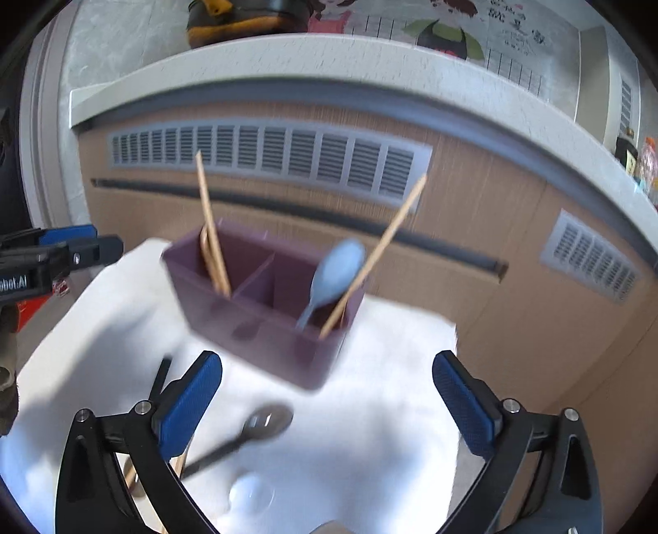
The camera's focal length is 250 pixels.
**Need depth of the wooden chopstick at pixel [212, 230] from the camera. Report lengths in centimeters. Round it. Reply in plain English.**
Roughly 24cm.

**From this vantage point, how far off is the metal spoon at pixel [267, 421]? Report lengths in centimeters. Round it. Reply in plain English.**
Looks like 19cm.

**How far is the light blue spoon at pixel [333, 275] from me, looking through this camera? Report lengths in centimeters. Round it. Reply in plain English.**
Close to 22cm.

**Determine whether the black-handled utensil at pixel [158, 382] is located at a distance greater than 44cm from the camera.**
No

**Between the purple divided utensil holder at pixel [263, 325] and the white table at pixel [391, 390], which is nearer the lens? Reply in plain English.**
That's the purple divided utensil holder.

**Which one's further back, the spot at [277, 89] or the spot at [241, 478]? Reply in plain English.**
The spot at [277, 89] is deeper.

